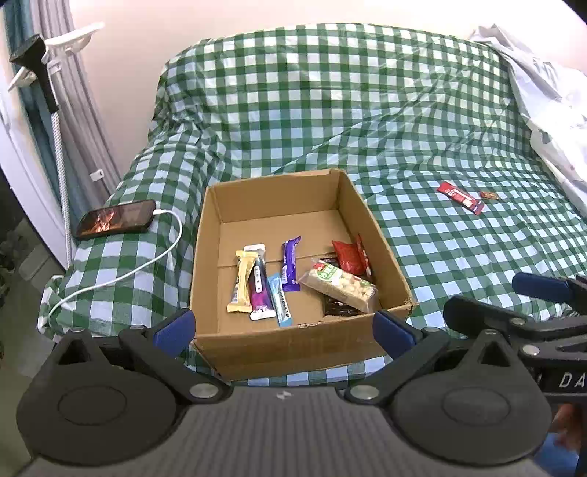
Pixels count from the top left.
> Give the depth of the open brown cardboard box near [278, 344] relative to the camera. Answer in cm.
Approx. 30.7 centimeters
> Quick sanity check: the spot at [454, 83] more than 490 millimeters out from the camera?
Yes
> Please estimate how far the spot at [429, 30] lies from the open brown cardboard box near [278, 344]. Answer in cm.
Approx. 102.9 centimeters
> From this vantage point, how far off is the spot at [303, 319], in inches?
Approx. 15.9 inches
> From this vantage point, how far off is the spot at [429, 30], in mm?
Approx. 614 millimeters
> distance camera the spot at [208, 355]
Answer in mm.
Approx. 308 millimeters
